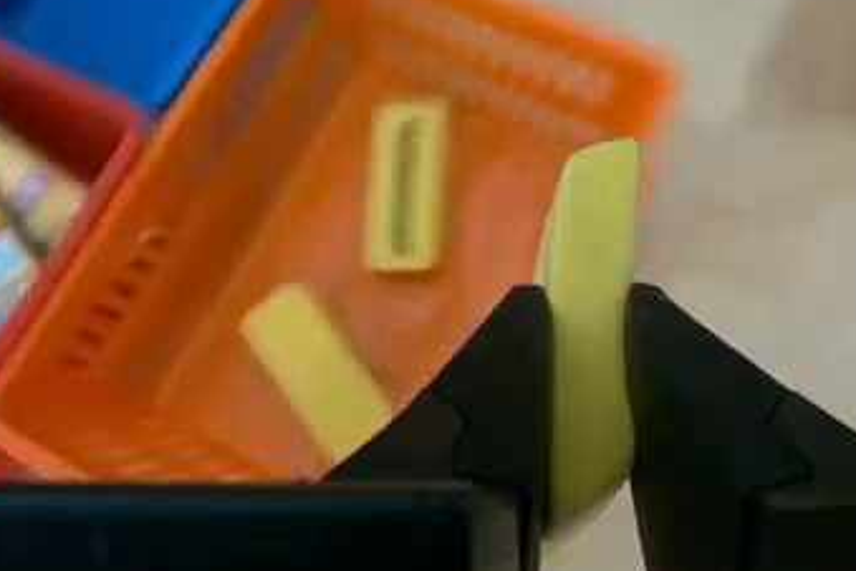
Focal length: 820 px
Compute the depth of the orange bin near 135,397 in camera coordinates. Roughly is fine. 23 centimetres
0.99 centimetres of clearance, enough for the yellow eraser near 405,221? no
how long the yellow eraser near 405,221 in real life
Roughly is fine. 5 centimetres
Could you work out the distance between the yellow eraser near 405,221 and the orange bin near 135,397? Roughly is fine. 9 centimetres
